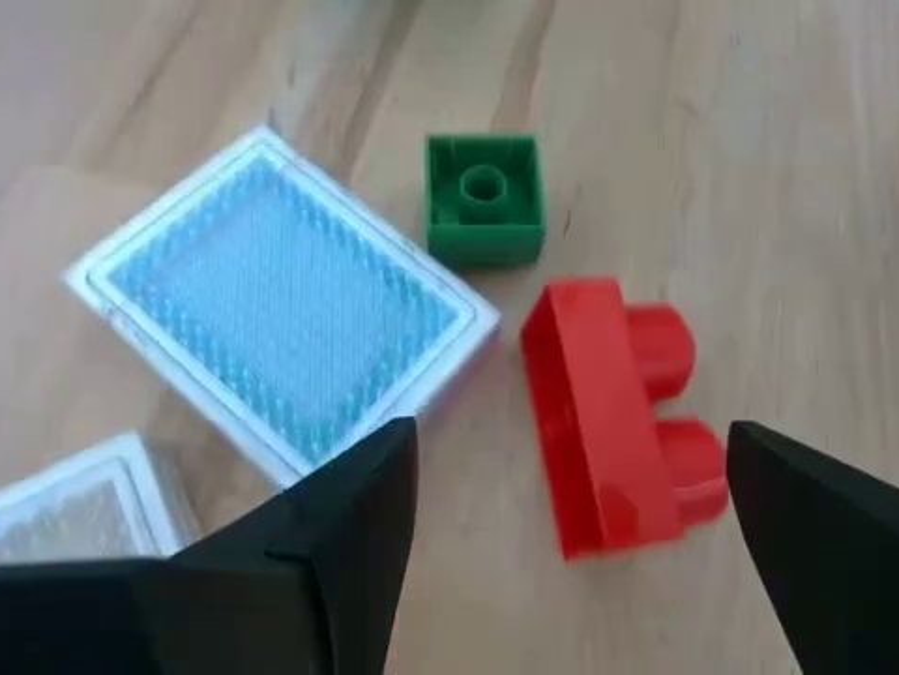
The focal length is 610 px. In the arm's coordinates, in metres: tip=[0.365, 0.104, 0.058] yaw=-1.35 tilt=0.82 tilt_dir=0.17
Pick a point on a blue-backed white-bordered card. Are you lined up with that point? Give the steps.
Blue-backed white-bordered card: pixel (283, 306)
Going straight down, the gripper lands at: (551, 502)
Error right in the picture: about -0.068 m
Error up in the picture: about 0.044 m
Picture right, in the arm's axes = (cos(yaw), sin(yaw)) = (cos(-1.35), sin(-1.35)) = (0.219, -0.976)
Picture up, in the arm's axes = (-sin(yaw), cos(yaw)) = (0.976, 0.219)
Move = error right * picture right + error up * picture up = -0.068 * (0.219, -0.976) + 0.044 * (0.976, 0.219) = (0.028, 0.076) m
Target = tip + move = (0.365, 0.104) + (0.028, 0.076) = (0.393, 0.180) m
Distance to move = sqrt(0.028^2 + 0.076^2) = 0.081 m
Lined up (within 0.02 m)? 0.081 >= 0.02, so no
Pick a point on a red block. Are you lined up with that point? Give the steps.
Red block: pixel (637, 475)
Going straight down, the gripper lands at: (551, 502)
Error right in the picture: about 0.018 m
Error up in the picture: about 0.002 m
Picture right, in the arm's axes = (cos(yaw), sin(yaw)) = (cos(-1.35), sin(-1.35)) = (0.219, -0.976)
Picture up, in the arm's axes = (-sin(yaw), cos(yaw)) = (0.976, 0.219)
Move = error right * picture right + error up * picture up = 0.018 * (0.219, -0.976) + 0.002 * (0.976, 0.219) = (0.006, -0.017) m
Target = tip + move = (0.365, 0.104) + (0.006, -0.017) = (0.371, 0.087) m
Distance to move = sqrt(0.006^2 + (-0.017)^2) = 0.018 m
Lined up (within 0.02 m)? 0.018 < 0.02, so yes
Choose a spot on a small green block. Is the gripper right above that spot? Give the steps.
Small green block: pixel (484, 167)
Going straight down, the gripper lands at: (551, 502)
Error right in the picture: about -0.020 m
Error up in the picture: about 0.086 m
Picture right, in the arm's axes = (cos(yaw), sin(yaw)) = (cos(-1.35), sin(-1.35)) = (0.219, -0.976)
Picture up, in the arm's axes = (-sin(yaw), cos(yaw)) = (0.976, 0.219)
Move = error right * picture right + error up * picture up = -0.020 * (0.219, -0.976) + 0.086 * (0.976, 0.219) = (0.080, 0.038) m
Target = tip + move = (0.365, 0.104) + (0.080, 0.038) = (0.445, 0.142) m
Distance to move = sqrt(0.080^2 + 0.038^2) = 0.089 m
Lined up (within 0.02 m)? 0.089 >= 0.02, so no
